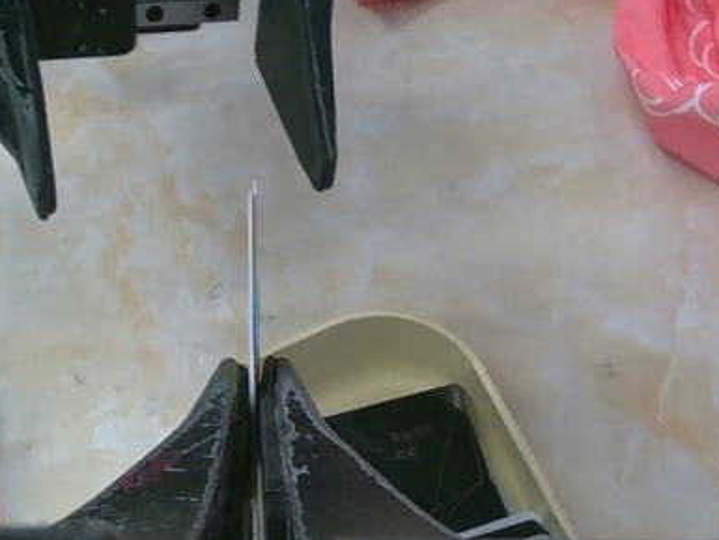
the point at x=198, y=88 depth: 406 mm
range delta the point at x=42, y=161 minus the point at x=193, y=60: -224 mm
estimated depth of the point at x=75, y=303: 350 mm
